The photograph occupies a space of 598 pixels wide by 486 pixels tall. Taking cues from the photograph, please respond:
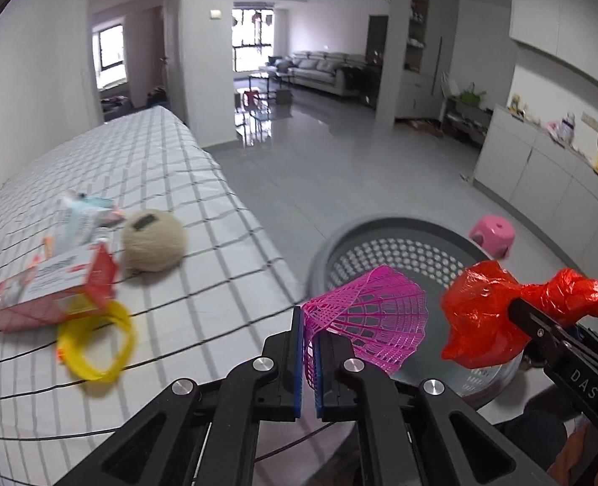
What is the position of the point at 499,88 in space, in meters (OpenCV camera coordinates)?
(2.646, -2.106, 2.188)

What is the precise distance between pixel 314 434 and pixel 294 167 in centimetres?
199.8

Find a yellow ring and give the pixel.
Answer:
(96, 341)

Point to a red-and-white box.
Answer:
(51,286)

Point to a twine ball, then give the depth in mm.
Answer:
(153, 241), 200 mm

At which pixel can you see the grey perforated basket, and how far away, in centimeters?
(396, 224), 33.6 centimeters

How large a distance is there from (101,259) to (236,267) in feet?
0.402

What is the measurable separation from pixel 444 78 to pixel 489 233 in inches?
118.71

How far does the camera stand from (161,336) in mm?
172

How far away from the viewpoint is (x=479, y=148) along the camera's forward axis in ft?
9.361

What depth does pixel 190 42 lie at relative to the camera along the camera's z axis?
1447 millimetres

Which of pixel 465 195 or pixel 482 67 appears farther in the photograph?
pixel 482 67

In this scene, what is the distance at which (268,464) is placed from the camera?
0.365 feet

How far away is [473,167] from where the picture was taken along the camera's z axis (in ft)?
7.732

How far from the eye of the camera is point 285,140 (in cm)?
247.0

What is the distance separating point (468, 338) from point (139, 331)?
0.250 meters

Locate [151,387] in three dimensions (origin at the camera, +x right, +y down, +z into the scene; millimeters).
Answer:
(-106, 101, 141)

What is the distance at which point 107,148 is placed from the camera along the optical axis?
50.2 cm

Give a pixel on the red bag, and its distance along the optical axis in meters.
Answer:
(488, 316), 0.136 meters

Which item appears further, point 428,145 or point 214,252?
point 428,145

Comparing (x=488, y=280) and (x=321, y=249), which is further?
(x=321, y=249)

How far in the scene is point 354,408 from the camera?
2.40 inches

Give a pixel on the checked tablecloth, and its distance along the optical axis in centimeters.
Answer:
[172, 169], 36.7 centimeters
